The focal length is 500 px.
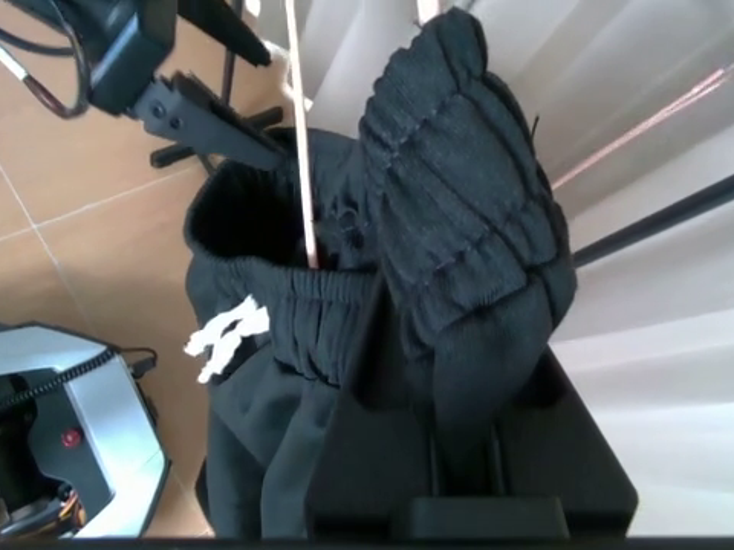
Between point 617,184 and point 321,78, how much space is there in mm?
857

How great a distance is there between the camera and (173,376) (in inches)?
47.06

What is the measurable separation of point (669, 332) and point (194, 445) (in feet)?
3.390

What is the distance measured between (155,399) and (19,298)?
36.7cm

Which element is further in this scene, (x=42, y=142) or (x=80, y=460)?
(x=42, y=142)

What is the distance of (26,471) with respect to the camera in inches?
34.79

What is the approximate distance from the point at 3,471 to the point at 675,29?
1.237 meters

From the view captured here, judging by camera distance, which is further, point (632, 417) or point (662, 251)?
point (632, 417)

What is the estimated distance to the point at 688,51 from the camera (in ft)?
1.978

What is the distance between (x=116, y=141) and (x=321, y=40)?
1.914 ft

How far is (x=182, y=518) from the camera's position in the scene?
1.126 meters

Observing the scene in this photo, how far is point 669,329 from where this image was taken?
81.5cm

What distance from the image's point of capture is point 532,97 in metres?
0.852

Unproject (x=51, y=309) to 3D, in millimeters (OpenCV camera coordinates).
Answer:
(-703, 77, 1145)

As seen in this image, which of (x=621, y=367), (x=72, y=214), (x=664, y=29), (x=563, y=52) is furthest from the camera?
(x=72, y=214)

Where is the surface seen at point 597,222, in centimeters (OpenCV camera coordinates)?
(41.1, -9.4, 84.9)

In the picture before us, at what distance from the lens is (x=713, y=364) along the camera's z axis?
30.19 inches

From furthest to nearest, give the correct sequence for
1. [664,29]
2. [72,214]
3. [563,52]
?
[72,214]
[563,52]
[664,29]

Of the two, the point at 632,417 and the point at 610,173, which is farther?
the point at 632,417

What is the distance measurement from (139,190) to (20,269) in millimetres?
317

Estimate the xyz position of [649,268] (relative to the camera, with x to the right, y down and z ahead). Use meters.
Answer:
(0.479, -0.011, 0.800)

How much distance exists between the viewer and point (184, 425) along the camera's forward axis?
117.5 cm

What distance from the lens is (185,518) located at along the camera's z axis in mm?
1128
